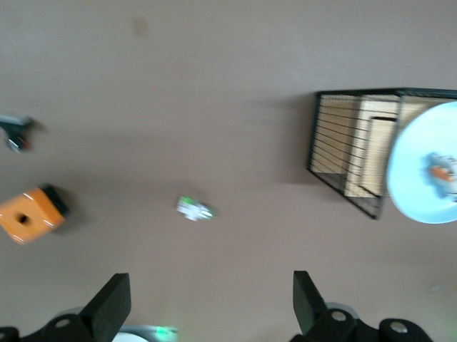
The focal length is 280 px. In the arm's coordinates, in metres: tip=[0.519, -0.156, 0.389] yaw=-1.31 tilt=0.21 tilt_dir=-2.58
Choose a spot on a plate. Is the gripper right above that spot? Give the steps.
Plate: pixel (418, 179)
Spot straight below the gripper: (211, 147)
Error right in the image ≈ 0.310 m
Error up in the image ≈ -0.026 m
Image right, in the arm's axes = (cos(yaw), sin(yaw)) = (cos(-1.31), sin(-1.31)) = (0.258, -0.966)
Image up, in the arm's axes = (-sin(yaw), cos(yaw)) = (0.966, 0.258)
Move = error right * image right + error up * image up = 0.310 * (0.258, -0.966) + (-0.026) * (0.966, 0.258) = (0.055, -0.306) m
Target = tip + move = (0.519, -0.156) + (0.055, -0.306) = (0.574, -0.462) m
Distance to move = sqrt(0.055^2 + (-0.306)^2) = 0.311 m
Lined up (within 0.02 m)? 0.311 >= 0.02, so no
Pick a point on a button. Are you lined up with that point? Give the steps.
Button: pixel (443, 171)
Spot straight below the gripper: (211, 147)
Error right in the image ≈ 0.329 m
Error up in the image ≈ -0.008 m
Image right, in the arm's axes = (cos(yaw), sin(yaw)) = (cos(-1.31), sin(-1.31)) = (0.258, -0.966)
Image up, in the arm's axes = (-sin(yaw), cos(yaw)) = (0.966, 0.258)
Move = error right * image right + error up * image up = 0.329 * (0.258, -0.966) + (-0.008) * (0.966, 0.258) = (0.077, -0.320) m
Target = tip + move = (0.519, -0.156) + (0.077, -0.320) = (0.596, -0.476) m
Distance to move = sqrt(0.077^2 + (-0.320)^2) = 0.329 m
Lined up (within 0.02 m)? 0.329 >= 0.02, so no
